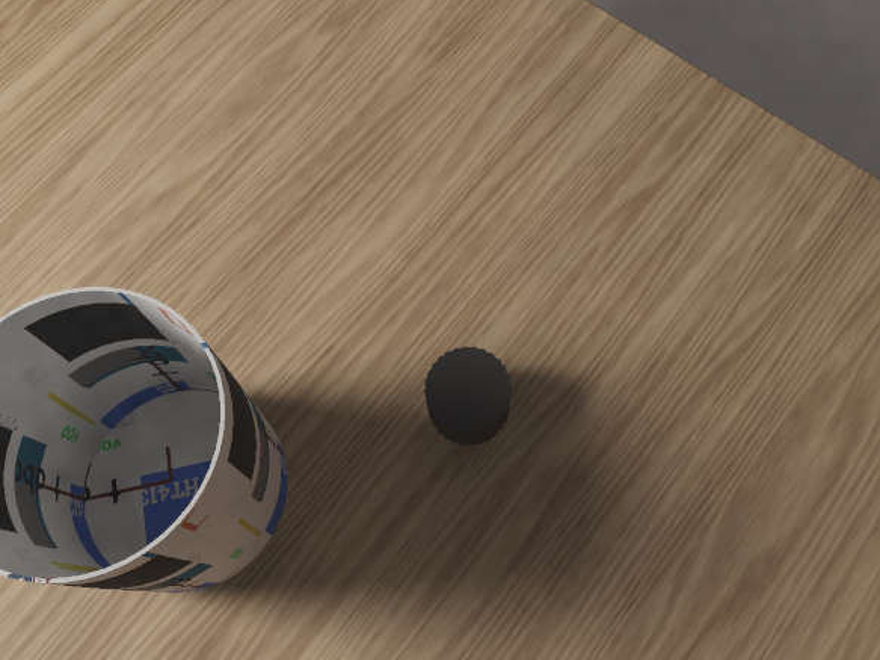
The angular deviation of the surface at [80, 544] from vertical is 2°.
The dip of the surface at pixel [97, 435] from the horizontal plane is 86°.
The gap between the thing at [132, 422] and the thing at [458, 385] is 6 centimeters.
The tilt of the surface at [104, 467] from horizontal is 0°.
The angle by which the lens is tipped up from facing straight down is 19°.
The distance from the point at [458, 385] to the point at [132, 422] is 14 centimeters.
